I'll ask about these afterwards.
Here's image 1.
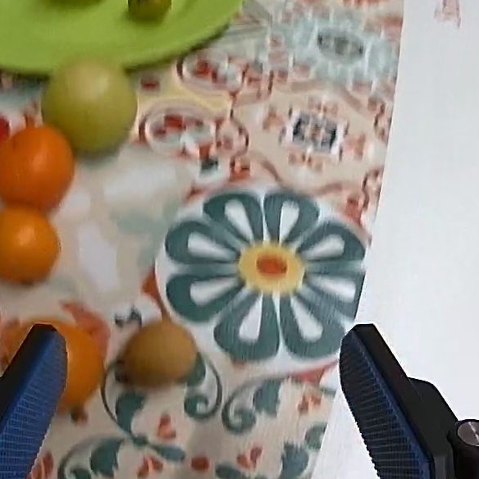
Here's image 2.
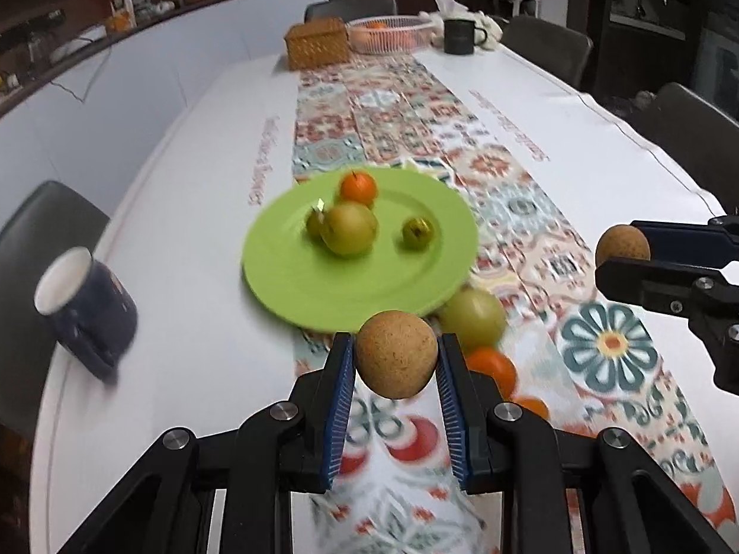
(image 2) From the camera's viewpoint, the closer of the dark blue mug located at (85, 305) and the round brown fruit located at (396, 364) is the round brown fruit.
